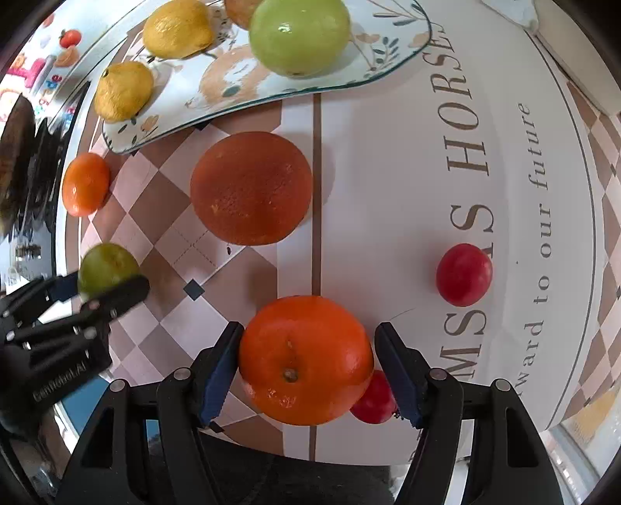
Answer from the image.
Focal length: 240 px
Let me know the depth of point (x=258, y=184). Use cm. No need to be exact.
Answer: 8 centimeters
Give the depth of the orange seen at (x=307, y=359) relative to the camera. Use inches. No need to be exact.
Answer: 3 inches
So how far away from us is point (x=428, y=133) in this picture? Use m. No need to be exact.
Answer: 0.11 meters
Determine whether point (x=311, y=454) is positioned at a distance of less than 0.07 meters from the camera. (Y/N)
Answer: N
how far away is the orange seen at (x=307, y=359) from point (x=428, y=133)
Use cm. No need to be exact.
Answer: 13 centimeters
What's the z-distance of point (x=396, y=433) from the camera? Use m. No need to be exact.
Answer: 0.12 meters
